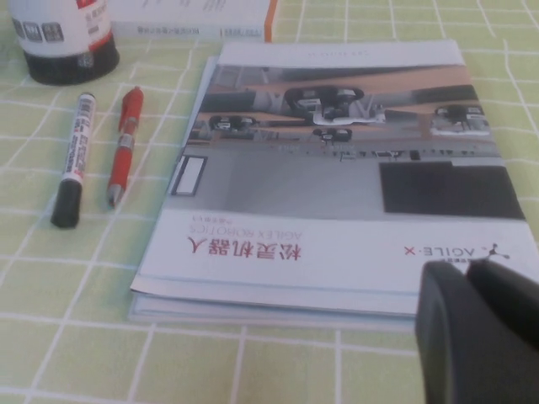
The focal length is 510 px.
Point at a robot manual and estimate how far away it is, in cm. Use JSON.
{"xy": [337, 177], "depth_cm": 33.1}
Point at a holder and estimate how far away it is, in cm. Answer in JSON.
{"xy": [63, 43], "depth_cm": 42.6}
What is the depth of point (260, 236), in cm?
29.5
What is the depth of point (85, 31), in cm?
42.9
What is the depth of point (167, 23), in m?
0.50
